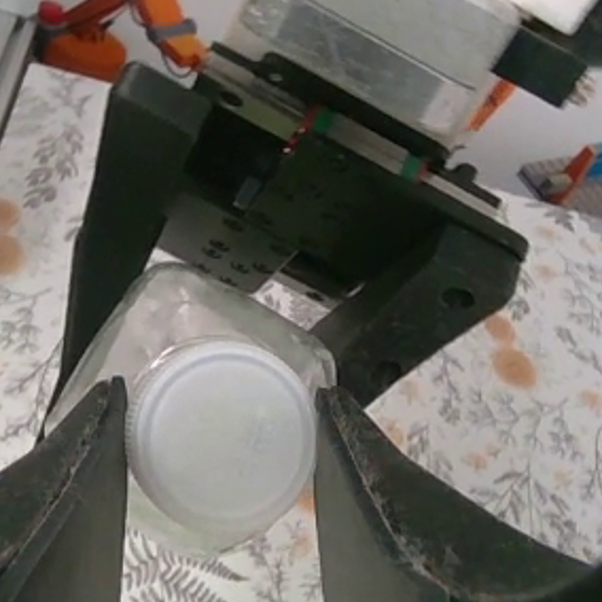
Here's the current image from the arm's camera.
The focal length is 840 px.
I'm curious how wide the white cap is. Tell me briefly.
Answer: Looks like 3.3cm.
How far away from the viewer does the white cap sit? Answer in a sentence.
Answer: The white cap sits about 13.9cm away.
